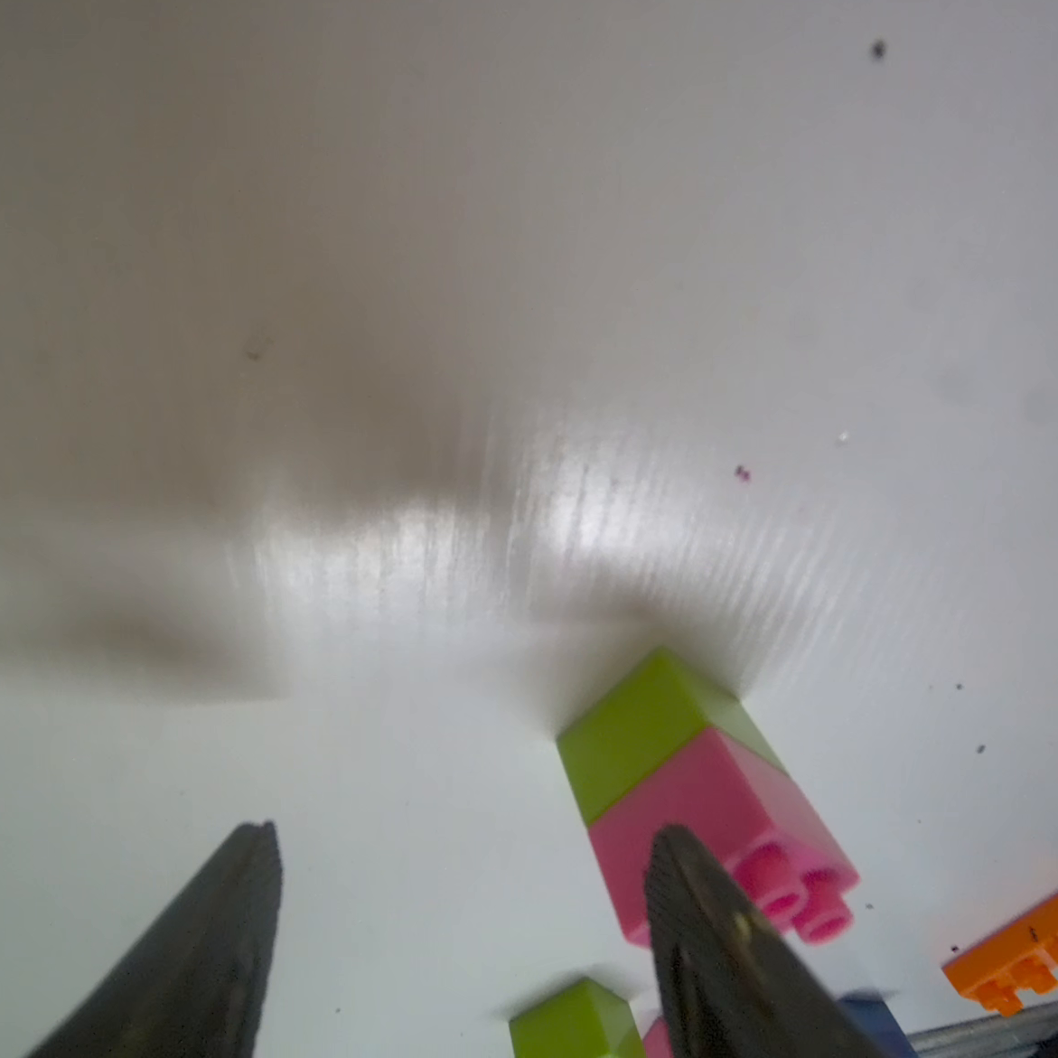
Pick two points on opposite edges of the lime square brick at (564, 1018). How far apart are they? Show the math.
Actual size: about 3.8 cm
Endpoints: (515, 1018), (632, 1018)
Size in pixels = 632 - 515 = 117 px
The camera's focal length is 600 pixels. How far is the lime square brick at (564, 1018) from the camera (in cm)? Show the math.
Depth = focal length * actual size / size in pixels = 600 * 3.8 / 117 = 19.5 cm
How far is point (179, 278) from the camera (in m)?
0.07
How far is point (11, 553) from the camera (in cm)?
8.8
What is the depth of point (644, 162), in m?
0.08
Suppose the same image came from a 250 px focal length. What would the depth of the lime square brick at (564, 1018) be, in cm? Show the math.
Depth = focal length * actual size / size in pixels = 250 * 3.8 / 117 = 8.1 cm
